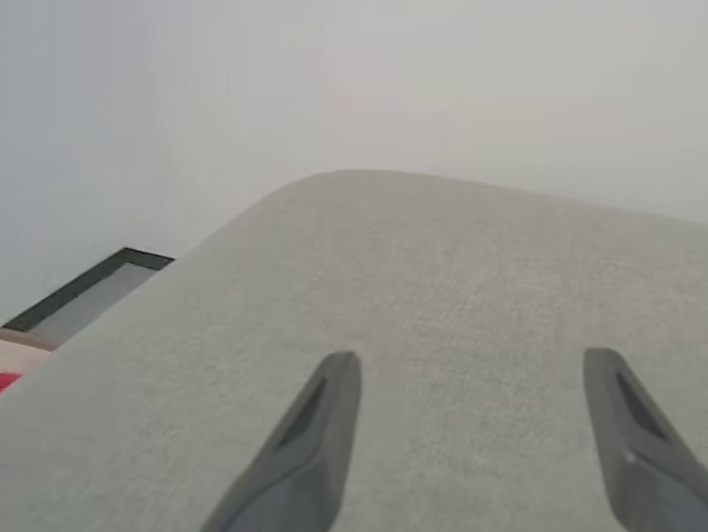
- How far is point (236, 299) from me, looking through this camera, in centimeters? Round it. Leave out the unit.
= 35
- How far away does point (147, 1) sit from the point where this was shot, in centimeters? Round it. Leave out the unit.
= 79
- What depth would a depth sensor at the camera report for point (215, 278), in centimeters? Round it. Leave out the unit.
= 38
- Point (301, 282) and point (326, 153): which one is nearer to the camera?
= point (301, 282)
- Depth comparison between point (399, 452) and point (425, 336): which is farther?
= point (425, 336)
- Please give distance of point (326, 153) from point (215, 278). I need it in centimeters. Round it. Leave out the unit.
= 44
